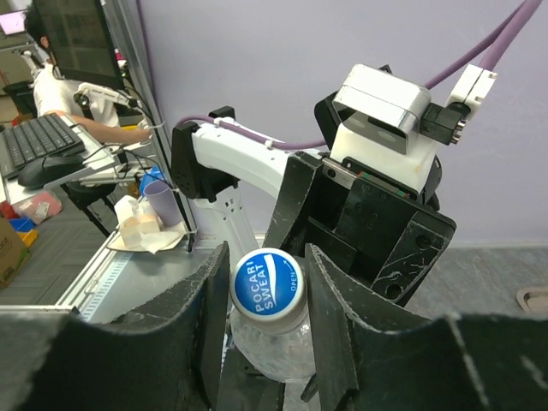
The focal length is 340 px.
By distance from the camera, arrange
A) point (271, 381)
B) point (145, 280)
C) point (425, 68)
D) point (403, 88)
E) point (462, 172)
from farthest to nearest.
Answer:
point (145, 280)
point (462, 172)
point (425, 68)
point (271, 381)
point (403, 88)

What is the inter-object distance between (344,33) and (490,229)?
612 mm

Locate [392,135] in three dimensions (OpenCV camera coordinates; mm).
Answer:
(62, -36, 173)

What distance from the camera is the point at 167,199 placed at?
953 millimetres

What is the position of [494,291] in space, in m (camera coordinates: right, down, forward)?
(0.466, 0.179, 0.695)

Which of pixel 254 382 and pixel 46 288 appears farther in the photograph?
pixel 46 288

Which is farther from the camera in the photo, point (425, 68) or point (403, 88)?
point (425, 68)

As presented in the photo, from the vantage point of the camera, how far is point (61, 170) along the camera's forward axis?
0.57m

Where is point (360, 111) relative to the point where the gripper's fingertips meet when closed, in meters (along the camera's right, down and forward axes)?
(0.045, -0.067, 0.014)

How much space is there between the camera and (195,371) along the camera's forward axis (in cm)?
8.1

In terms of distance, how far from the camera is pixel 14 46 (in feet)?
10.37

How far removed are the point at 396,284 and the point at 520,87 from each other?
0.69 m

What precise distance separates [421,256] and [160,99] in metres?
0.73

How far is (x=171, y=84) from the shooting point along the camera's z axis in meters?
0.74

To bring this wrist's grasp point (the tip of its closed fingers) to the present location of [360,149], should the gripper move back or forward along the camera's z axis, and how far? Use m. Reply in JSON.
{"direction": "forward", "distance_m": 0.054}

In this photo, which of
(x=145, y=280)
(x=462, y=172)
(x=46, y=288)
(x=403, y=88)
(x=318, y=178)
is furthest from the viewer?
(x=46, y=288)

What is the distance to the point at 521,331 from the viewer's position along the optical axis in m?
0.03

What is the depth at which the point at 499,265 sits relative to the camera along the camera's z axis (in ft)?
2.46

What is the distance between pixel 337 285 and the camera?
0.10 metres

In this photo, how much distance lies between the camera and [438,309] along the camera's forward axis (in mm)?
679

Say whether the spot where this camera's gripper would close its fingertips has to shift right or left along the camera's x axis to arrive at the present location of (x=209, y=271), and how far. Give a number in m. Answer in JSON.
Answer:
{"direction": "left", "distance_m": 0.019}

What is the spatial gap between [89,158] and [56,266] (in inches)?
80.99

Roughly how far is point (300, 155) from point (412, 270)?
3.57 inches

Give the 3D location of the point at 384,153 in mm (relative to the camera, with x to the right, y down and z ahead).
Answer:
(65, -30, 193)

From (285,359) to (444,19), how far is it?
684 millimetres

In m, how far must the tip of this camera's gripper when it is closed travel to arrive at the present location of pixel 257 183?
0.26

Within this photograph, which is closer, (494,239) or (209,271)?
(209,271)
